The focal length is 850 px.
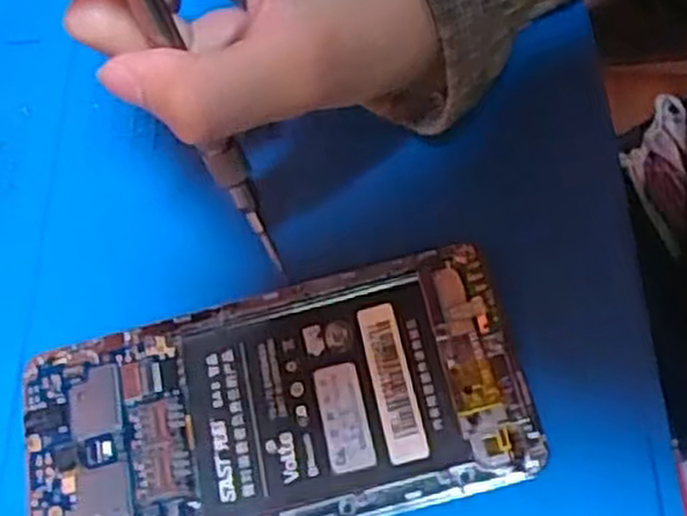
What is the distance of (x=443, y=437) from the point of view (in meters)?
0.231

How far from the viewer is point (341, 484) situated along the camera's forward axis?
231 mm

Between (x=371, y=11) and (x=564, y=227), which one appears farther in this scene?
(x=564, y=227)

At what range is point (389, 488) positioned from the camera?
225mm

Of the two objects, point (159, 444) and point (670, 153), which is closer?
point (159, 444)

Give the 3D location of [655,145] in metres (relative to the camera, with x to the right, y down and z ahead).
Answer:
(0.169, -0.061, 0.449)

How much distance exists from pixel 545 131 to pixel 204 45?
0.369 feet

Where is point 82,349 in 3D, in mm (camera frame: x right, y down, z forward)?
(-78, 27, 258)

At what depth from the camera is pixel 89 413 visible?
246mm

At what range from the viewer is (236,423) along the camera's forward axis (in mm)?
242

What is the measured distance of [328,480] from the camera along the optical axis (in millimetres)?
232

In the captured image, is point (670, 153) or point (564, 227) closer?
point (564, 227)

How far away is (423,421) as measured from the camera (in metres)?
0.234

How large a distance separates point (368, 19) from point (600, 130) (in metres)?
0.093

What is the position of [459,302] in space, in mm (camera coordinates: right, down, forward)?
(34, 13, 246)

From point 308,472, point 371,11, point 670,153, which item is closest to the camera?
point 371,11

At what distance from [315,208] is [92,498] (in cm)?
10.5

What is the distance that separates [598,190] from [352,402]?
99 millimetres

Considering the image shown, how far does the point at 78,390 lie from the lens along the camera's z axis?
250mm

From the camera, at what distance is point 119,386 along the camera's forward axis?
9.80 inches

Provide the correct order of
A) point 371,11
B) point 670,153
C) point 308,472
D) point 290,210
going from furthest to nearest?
point 670,153 > point 290,210 > point 308,472 > point 371,11

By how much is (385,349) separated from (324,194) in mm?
56

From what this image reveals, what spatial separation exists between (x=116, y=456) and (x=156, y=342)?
34mm
